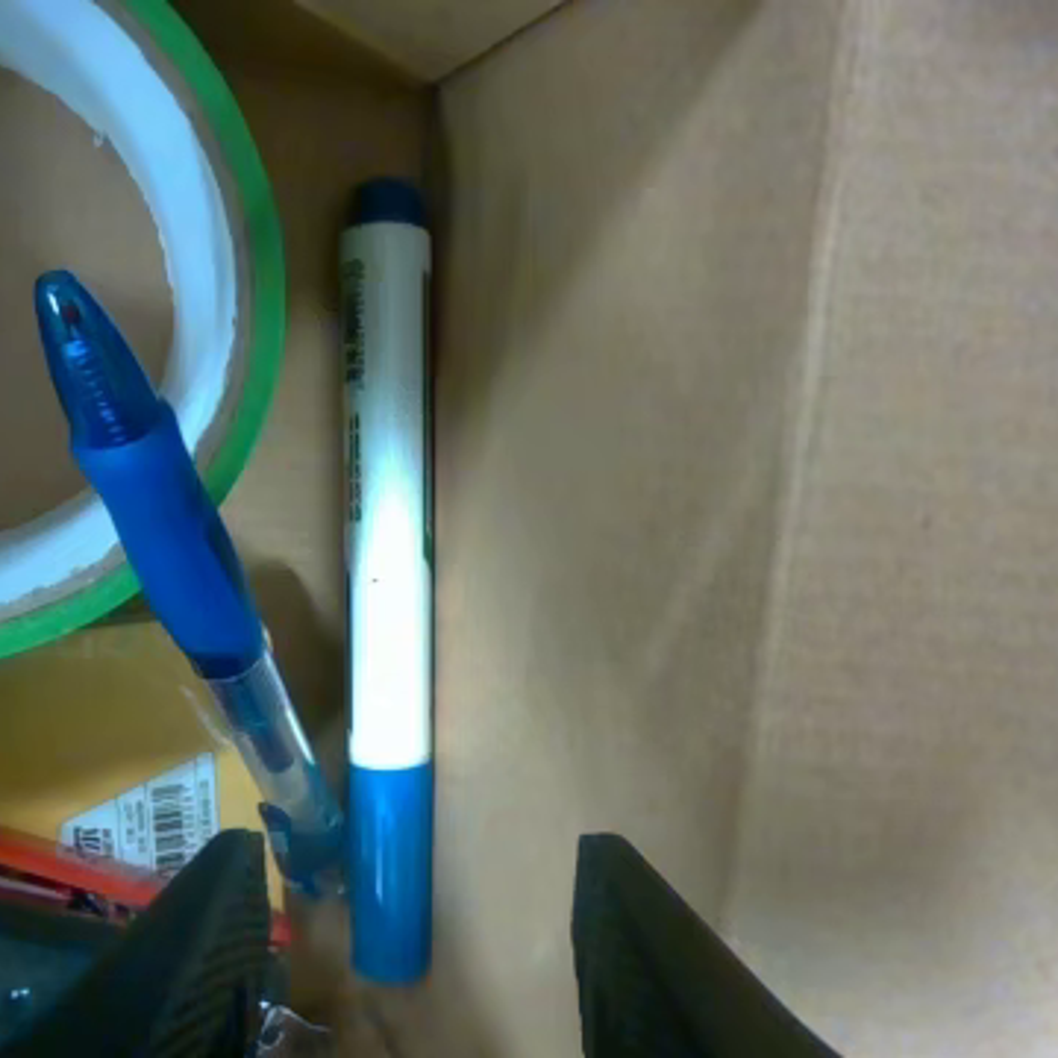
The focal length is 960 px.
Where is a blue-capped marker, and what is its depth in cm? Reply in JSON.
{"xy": [383, 239], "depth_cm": 16.2}
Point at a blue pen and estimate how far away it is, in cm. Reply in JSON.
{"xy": [127, 439], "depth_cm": 8.8}
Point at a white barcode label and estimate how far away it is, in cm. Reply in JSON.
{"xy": [154, 824], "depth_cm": 15.8}
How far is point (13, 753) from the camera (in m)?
0.150
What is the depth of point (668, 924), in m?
0.072
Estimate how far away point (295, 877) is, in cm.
16.8
